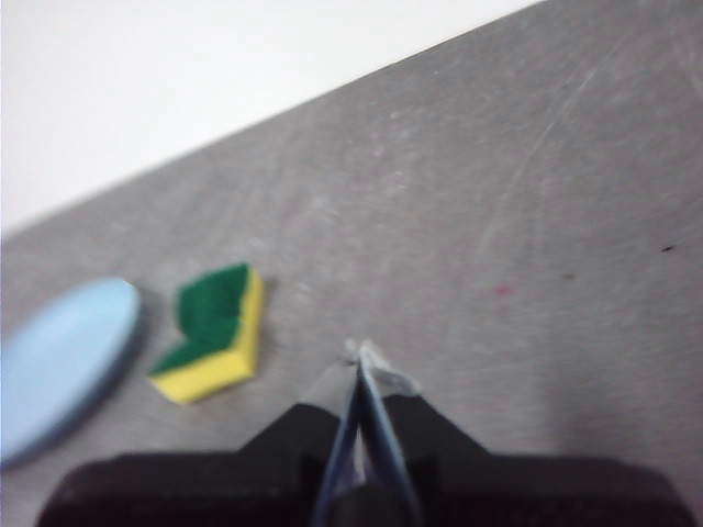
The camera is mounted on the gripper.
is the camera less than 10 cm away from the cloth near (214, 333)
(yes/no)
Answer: no
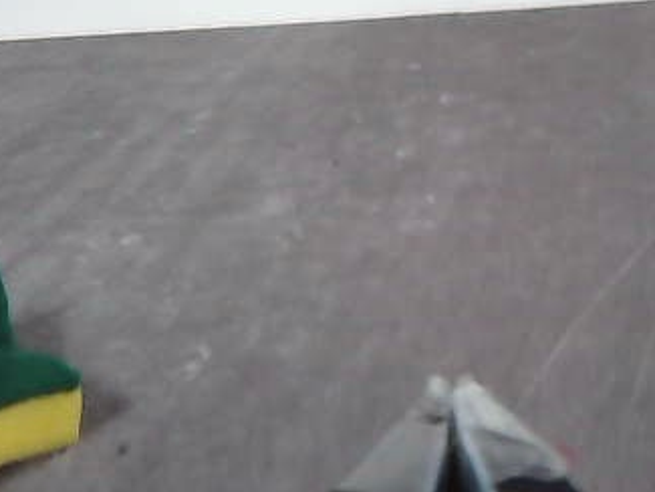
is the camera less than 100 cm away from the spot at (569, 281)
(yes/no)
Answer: yes
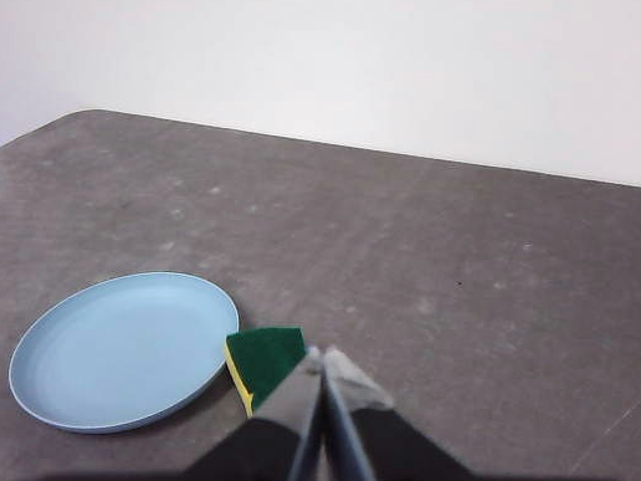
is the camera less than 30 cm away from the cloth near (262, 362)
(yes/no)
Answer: no
